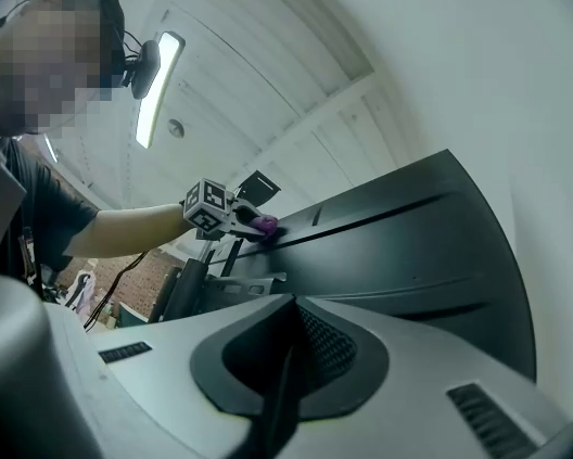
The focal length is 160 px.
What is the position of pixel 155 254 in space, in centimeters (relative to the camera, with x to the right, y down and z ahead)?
(-345.2, 71.4, 372.8)

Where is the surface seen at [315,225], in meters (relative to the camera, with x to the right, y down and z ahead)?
(0.058, -0.009, 0.330)

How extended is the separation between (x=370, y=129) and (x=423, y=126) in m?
0.803

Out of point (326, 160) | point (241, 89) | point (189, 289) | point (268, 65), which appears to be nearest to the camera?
point (189, 289)

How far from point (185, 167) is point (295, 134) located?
5.411 feet

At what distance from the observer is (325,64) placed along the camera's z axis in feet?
2.839

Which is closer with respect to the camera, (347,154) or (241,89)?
(241,89)

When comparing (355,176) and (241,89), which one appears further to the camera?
(355,176)

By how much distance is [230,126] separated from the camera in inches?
56.59

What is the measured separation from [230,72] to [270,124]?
597 mm

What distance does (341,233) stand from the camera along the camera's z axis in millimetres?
268

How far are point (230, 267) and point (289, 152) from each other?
4.888 ft

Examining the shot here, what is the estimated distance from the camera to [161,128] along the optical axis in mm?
1520

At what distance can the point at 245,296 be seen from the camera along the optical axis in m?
0.201

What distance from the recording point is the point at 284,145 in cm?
143.2

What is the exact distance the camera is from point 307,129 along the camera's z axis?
126.4 centimetres

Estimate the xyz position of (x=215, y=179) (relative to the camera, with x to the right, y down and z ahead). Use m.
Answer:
(-0.985, -0.673, 2.101)

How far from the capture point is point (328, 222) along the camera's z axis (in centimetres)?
30.2

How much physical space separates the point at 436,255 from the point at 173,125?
1.771 m

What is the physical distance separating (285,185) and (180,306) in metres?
1.851

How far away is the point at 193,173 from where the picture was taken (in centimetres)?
206.2

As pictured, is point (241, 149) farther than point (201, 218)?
Yes

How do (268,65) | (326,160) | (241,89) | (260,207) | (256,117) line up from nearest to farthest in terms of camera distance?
1. (268,65)
2. (241,89)
3. (256,117)
4. (326,160)
5. (260,207)
